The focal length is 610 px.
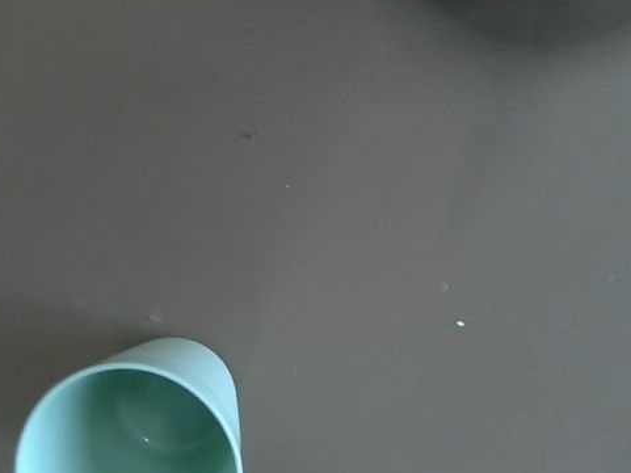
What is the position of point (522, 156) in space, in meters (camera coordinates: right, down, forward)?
(0.093, -0.036, 0.276)

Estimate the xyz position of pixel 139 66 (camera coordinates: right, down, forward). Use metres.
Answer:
(-0.077, -0.075, 0.268)

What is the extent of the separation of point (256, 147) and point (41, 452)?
150mm

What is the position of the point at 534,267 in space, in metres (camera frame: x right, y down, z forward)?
(0.100, 0.014, 0.280)

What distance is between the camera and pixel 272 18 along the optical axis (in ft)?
0.879

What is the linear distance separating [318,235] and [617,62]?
15.2cm

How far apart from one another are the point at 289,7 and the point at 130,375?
7.12 inches

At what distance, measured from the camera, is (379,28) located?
27.0cm

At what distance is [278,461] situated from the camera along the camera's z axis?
0.284 meters

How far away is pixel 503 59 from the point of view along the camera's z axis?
272 mm

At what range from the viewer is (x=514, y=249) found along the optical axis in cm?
27.9

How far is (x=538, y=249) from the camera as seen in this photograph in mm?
279

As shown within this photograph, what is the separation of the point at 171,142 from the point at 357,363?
132 millimetres

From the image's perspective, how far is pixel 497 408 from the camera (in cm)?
28.5

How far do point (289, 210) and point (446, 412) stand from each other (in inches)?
4.73

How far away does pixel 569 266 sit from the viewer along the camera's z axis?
280 mm

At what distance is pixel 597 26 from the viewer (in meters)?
0.272

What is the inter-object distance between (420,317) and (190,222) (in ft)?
0.374
